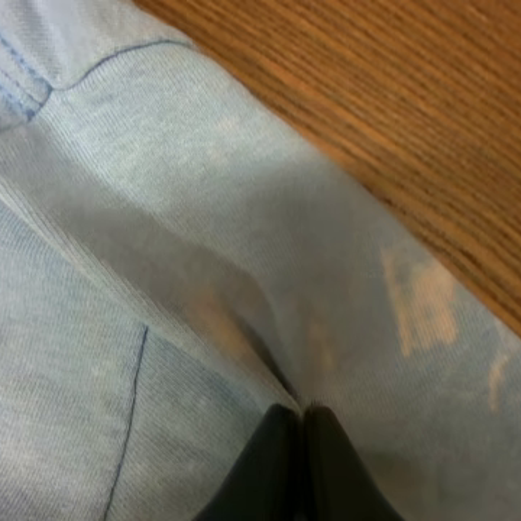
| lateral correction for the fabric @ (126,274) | Left. |
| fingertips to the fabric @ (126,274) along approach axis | 0.018 m. |
